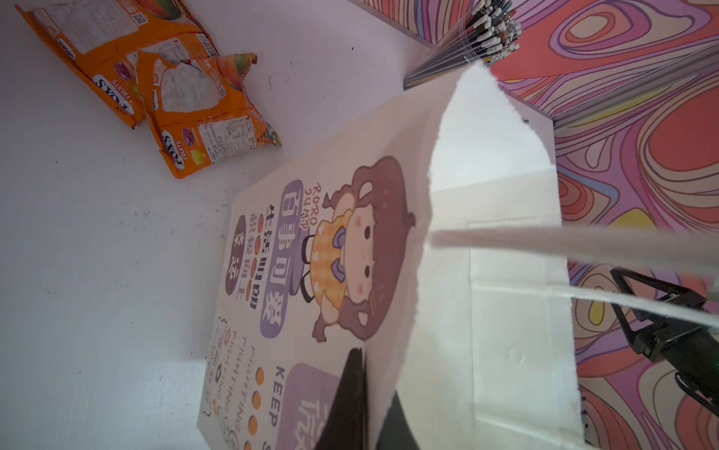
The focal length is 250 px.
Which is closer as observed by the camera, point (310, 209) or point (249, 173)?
point (310, 209)

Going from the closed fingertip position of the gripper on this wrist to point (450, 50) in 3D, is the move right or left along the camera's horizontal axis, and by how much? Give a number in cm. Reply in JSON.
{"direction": "right", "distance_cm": 14.2}

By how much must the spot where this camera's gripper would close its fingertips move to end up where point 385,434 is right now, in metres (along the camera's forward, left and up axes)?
(-0.034, -0.006, 0.003)

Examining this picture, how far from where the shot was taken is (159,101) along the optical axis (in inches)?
11.09

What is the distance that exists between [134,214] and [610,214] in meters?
1.00

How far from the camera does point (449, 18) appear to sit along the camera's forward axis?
526mm

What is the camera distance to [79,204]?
270 millimetres

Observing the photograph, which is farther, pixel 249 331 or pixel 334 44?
pixel 334 44

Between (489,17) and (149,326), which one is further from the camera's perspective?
(489,17)

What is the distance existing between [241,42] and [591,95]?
0.89m

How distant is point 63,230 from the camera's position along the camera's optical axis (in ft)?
0.86

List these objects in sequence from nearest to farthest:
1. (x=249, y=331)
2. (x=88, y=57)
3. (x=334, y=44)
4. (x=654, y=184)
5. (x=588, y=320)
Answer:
(x=249, y=331) < (x=88, y=57) < (x=334, y=44) < (x=654, y=184) < (x=588, y=320)

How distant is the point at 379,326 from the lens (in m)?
0.09

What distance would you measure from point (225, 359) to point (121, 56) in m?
0.32

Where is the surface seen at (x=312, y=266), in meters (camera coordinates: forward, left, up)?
(0.132, 0.026, -0.022)

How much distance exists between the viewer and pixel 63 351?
252 mm

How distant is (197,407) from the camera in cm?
29.4

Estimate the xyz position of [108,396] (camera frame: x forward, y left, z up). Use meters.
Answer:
(0.262, 0.266, -0.172)

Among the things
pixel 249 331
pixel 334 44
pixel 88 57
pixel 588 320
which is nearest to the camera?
pixel 249 331

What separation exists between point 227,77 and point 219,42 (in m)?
0.11

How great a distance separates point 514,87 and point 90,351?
0.95m

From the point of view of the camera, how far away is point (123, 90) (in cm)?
27.6

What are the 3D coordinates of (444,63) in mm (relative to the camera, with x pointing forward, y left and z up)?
(418, -137, 244)

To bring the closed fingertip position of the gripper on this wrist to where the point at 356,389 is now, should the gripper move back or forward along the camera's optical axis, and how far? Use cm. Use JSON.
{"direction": "back", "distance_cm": 2.1}

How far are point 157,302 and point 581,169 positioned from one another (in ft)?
3.35

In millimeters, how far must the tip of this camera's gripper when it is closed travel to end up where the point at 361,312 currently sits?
18

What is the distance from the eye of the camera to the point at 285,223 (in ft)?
0.55
